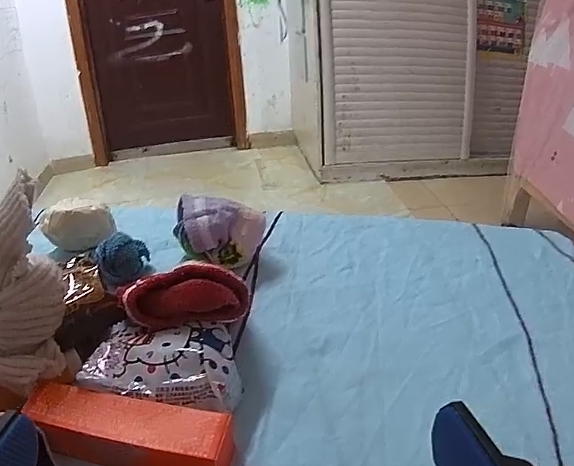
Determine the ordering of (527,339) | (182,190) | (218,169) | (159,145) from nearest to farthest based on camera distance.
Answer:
(527,339) < (182,190) < (218,169) < (159,145)

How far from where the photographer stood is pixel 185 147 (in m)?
2.717

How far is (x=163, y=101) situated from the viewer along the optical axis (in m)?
2.576

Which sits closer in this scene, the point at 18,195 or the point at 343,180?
the point at 18,195

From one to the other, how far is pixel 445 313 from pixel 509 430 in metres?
0.087

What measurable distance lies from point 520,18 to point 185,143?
200.1cm

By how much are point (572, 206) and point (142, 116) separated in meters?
2.220

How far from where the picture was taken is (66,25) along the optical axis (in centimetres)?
221.8

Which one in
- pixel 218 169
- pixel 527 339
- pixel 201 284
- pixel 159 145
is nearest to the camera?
pixel 201 284

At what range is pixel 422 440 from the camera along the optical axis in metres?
0.189

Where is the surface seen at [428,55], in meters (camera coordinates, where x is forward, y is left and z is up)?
(2.045, -0.672, 0.832)

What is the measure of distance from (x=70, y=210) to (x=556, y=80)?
1.681m

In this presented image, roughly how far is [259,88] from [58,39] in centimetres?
117.1

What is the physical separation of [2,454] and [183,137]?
2.740 m

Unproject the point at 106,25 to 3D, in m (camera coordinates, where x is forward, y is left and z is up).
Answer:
(2.302, 0.951, 1.164)

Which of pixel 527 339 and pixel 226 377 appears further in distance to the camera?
pixel 527 339

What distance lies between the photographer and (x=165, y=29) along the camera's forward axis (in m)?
2.387

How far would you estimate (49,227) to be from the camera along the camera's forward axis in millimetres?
308

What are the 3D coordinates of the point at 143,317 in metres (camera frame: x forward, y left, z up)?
(0.211, 0.066, -0.039)

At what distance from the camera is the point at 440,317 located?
0.262 metres

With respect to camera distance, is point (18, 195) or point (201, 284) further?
point (201, 284)

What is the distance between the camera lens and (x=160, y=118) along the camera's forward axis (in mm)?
2618

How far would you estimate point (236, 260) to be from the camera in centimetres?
29.8
